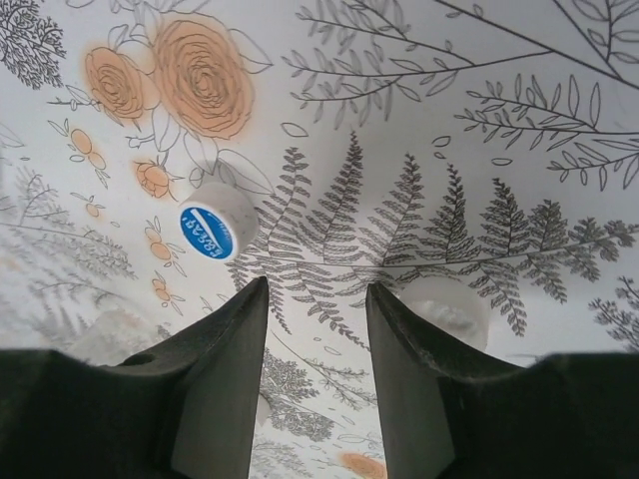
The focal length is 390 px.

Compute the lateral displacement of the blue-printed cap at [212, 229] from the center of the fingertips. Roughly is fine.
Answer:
Left by 4 cm
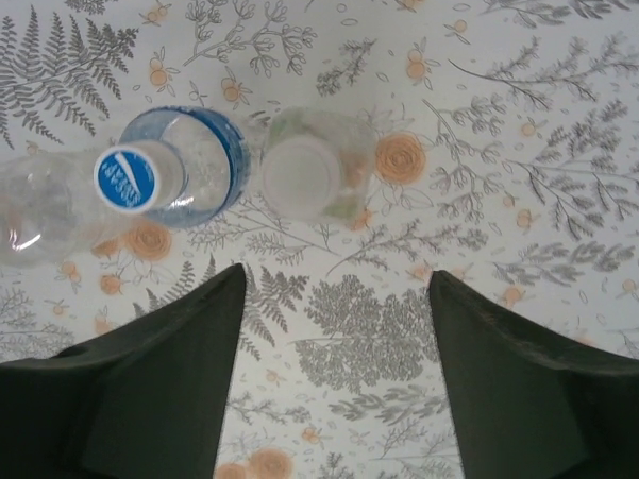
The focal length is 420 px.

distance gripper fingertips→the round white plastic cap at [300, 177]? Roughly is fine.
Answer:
5 cm
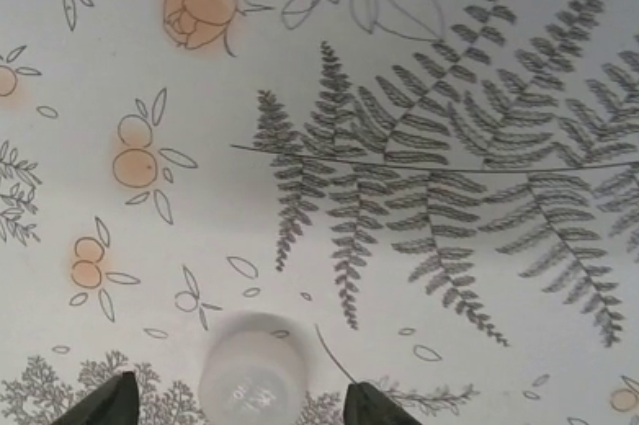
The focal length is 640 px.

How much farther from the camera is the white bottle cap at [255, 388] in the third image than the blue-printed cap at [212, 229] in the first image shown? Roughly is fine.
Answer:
4 cm
